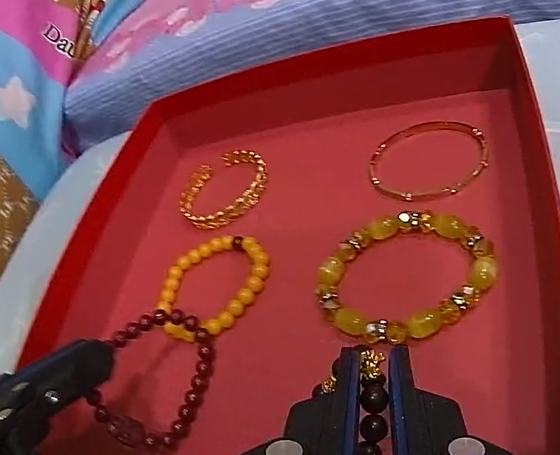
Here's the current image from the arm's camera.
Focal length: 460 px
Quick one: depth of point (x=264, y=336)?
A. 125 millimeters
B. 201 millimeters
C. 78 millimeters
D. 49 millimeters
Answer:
B.
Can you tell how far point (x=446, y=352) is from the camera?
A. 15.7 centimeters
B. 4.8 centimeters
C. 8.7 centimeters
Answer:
A.
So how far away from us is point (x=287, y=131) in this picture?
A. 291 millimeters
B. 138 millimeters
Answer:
A.
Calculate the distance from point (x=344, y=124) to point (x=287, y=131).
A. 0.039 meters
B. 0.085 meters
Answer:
A.
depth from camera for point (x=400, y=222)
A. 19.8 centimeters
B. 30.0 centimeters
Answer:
A.
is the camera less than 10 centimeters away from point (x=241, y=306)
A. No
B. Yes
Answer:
A.
